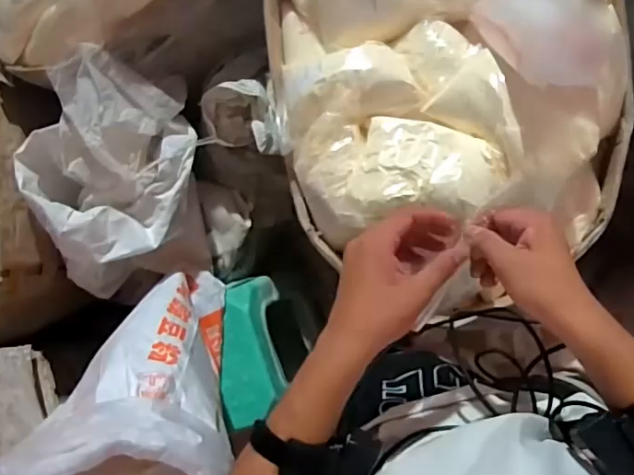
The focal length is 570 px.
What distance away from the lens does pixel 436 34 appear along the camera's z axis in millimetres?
788

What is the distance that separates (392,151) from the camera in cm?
74.5

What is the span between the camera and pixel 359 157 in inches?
29.82

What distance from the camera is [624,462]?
37.8cm

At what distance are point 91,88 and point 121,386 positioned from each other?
491 millimetres

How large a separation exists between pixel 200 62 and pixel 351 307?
29.63 inches

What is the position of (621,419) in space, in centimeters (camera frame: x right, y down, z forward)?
(23.7, 14.3, 38.5)

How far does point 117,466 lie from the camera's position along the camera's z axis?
3.197 feet

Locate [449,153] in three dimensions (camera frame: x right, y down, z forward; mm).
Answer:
(168, -111, 719)

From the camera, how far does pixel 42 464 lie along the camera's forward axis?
24.01 inches

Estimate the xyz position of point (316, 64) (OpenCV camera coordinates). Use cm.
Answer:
(-0.9, -24.2, 77.4)

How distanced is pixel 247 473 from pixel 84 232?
0.628 meters

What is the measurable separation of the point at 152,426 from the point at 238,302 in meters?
0.484

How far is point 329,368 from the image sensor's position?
447mm

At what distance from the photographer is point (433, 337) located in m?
0.935

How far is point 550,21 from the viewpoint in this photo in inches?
26.40
